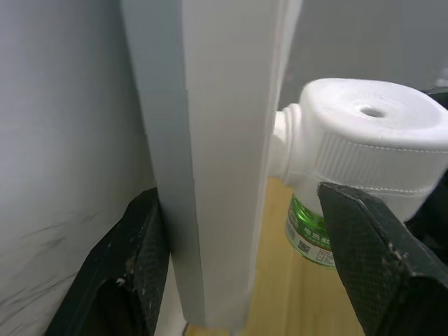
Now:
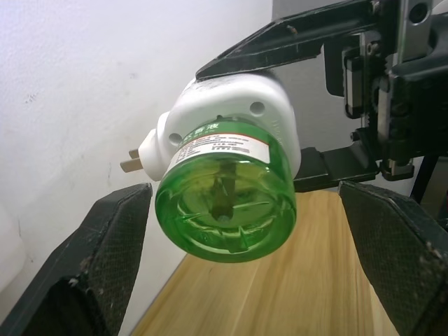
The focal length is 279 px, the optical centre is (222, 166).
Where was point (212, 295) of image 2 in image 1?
[266, 261]
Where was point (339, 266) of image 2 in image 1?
hidden
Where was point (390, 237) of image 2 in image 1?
on the gripper
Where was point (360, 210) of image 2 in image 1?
on the gripper
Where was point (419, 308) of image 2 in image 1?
on the gripper
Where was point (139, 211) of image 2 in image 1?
on the gripper
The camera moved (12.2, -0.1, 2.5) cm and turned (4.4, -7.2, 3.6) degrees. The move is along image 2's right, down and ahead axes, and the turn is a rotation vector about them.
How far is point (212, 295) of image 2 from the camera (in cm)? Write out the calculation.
In image 1: (266, 261)
Lens distortion: small
Without the rotation = (266, 261) rotated by (-4.4, 7.2, -3.6) degrees = (312, 285)
Parallax in x = 312 - 212 = 100 px
Pixels from centre = 312 - 222 = 90 px
Depth = (focal length · move right - pixels from centre · move ahead) / parallax = (279 · 12.2 - 90 · 2.5) / 100 = (3403.8 - 225) / 100 = 3178.8 / 100 = 31.8 cm
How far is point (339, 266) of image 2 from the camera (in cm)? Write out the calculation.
In image 1: hidden, so can't triangulate
Depth by eye ≈ 35.3 cm
